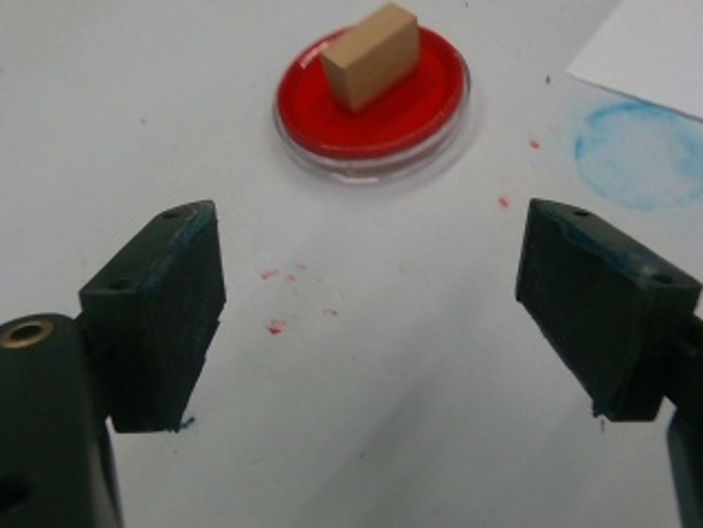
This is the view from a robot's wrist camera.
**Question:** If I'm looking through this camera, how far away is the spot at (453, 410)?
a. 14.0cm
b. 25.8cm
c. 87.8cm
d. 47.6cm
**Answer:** a

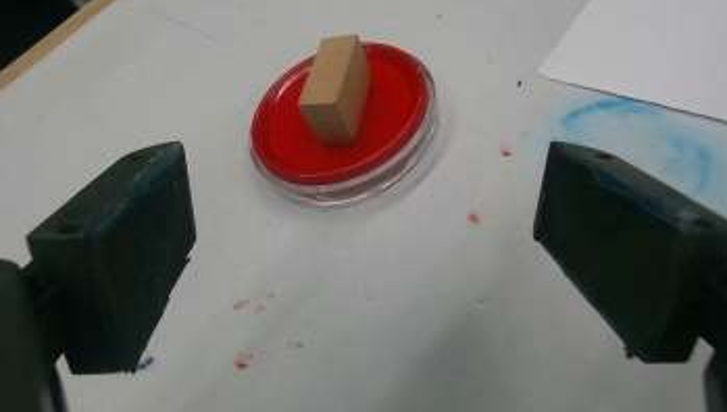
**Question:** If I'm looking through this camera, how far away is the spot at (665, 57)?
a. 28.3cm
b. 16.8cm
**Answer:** b

